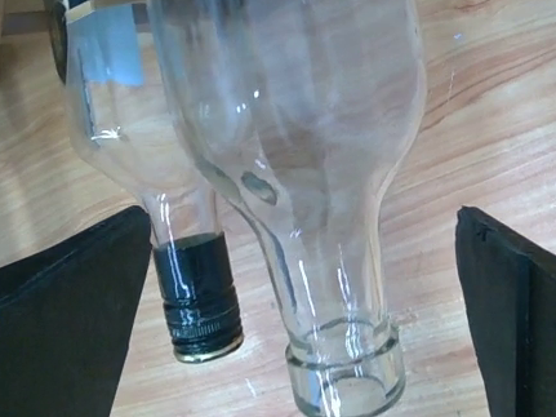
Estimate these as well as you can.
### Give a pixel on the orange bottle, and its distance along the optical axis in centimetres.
The camera can't see the orange bottle from here.

### Where in the image do you see the black-capped bottle, and how far from the camera (in centimetres)?
(x=195, y=293), 21 cm

